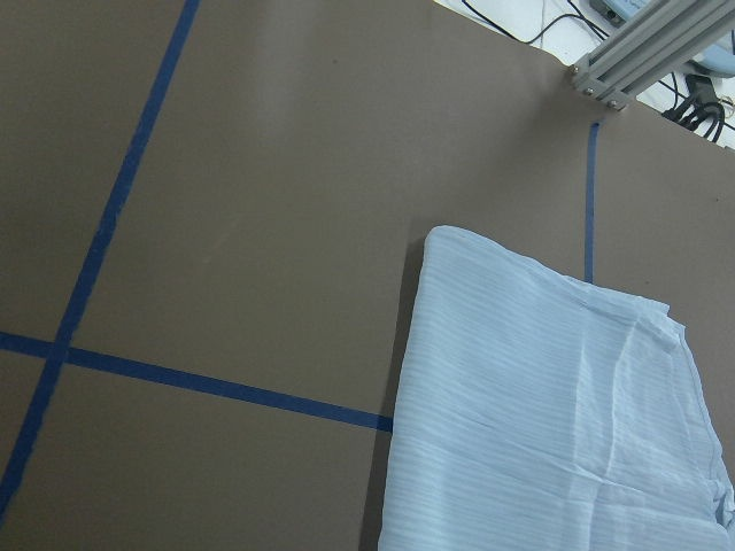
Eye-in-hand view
Point <699, 510> vs point <60, 177>: is the first one nearer the camera? -> no
Looking at this photo, what's the depth of point <501, 309>? (Unit: centimeters) -> 44.6 cm
What's the range from the camera to point <106, 421>? (Unit: centimeters) -> 31.5 cm
Need the farther of point <496, 250> and point <399, 413> from the camera. -> point <496, 250>
